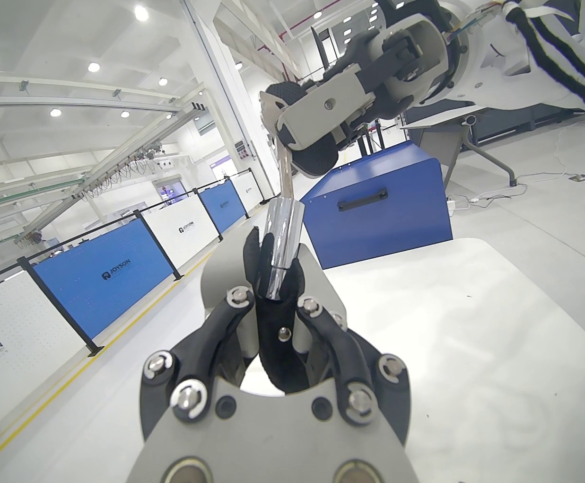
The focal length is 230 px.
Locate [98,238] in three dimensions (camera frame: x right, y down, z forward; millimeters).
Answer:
(-2862, -49, 3045)

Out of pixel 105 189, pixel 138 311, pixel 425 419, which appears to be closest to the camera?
pixel 425 419

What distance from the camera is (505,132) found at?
3.376m

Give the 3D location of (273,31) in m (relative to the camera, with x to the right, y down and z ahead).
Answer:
(-0.482, -5.384, 5.676)

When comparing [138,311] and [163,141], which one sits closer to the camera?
[138,311]

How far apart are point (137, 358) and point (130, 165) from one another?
5.475 metres

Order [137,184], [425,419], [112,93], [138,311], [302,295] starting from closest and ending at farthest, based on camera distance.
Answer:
[302,295], [425,419], [138,311], [112,93], [137,184]

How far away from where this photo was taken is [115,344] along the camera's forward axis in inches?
96.52

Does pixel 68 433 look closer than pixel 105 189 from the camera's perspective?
Yes

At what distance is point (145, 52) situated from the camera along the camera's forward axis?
4.045 metres

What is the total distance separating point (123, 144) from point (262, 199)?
3784 millimetres

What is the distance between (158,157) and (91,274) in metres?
4.319

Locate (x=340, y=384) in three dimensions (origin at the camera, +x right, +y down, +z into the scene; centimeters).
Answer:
(1.4, 4.1, 6.3)

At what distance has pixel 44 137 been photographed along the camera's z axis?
3.903 metres

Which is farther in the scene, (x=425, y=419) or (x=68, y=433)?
(x=68, y=433)

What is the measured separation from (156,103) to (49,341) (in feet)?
17.640

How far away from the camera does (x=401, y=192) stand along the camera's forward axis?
0.645 meters

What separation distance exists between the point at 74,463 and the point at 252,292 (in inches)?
82.14

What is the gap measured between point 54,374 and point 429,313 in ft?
13.314

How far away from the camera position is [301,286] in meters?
0.105

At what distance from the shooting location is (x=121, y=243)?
10.550 feet

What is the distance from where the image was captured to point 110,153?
5.118 m

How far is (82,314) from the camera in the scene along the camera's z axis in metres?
2.802
